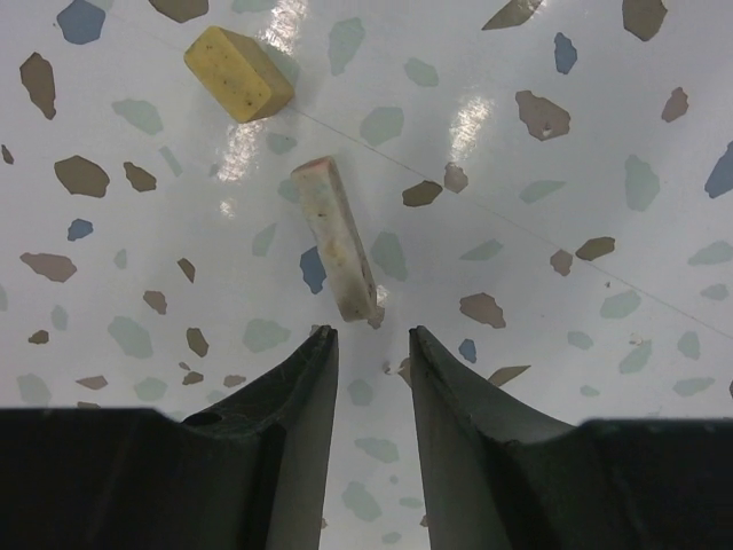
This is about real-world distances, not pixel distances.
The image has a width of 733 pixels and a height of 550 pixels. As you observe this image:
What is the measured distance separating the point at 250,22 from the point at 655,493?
0.154m

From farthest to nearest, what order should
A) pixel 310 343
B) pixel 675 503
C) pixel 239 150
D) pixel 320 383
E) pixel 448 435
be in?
pixel 239 150, pixel 310 343, pixel 320 383, pixel 448 435, pixel 675 503

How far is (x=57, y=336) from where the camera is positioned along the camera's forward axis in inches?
7.34

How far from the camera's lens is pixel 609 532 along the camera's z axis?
0.098 ft

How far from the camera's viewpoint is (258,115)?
0.125 meters

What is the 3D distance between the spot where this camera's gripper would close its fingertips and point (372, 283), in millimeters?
23

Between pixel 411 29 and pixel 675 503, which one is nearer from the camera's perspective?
pixel 675 503

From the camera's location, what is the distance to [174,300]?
0.582 feet

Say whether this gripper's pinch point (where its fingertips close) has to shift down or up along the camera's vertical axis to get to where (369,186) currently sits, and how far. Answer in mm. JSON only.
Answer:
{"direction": "up", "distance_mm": 51}

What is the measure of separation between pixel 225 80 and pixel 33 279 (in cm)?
12.4

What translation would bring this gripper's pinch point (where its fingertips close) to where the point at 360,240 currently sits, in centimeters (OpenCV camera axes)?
(-0.4, -3.3, 1.3)

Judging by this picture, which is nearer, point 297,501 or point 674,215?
point 297,501

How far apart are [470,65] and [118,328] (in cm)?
16.6

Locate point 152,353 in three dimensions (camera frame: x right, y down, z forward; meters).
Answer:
(-0.093, 0.030, 0.188)

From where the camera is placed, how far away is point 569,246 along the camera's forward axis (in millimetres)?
163

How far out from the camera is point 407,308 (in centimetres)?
17.5

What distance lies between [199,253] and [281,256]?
0.102ft

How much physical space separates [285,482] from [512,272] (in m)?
0.123

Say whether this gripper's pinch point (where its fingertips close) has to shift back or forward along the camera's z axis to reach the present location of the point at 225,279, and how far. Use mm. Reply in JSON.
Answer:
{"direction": "forward", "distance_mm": 24}

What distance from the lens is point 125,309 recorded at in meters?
0.180

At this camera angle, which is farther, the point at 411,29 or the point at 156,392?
the point at 156,392

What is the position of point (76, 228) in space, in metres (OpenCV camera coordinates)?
(-0.112, -0.020, 0.167)

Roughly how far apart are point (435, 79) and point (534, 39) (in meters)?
0.032

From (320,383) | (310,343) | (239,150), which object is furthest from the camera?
(239,150)

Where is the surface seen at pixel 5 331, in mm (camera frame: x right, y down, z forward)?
(-155, 21, 186)

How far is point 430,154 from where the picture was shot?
0.152m

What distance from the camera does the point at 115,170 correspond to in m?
0.157
